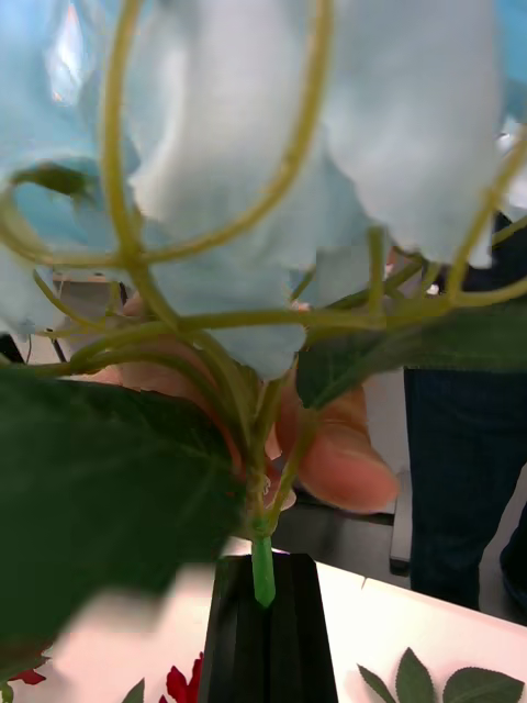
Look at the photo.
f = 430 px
1. Who's closer to the camera, the point at (505, 586) or the point at (92, 628)? Tell me briefly.
Pretty sure it's the point at (92, 628).
2. Who's closer to the camera, the point at (404, 439) or the point at (402, 393)? Tell me briefly.
Pretty sure it's the point at (404, 439).
3. Who's closer to the camera, the point at (355, 644) or the point at (389, 453)? Tell me briefly.
Pretty sure it's the point at (355, 644).
4. how far away is the point at (338, 635) from the camera in this shot
Tell me briefly.
Maybe 431mm.
5. Straight-line distance, the point at (389, 453) to the point at (404, 439)? Tell me briefly.
It comes to 97mm.
6. Taking depth into account, what's the distance between the point at (402, 393) and the point at (338, 635)? Tell me briefly.
1630mm or so.
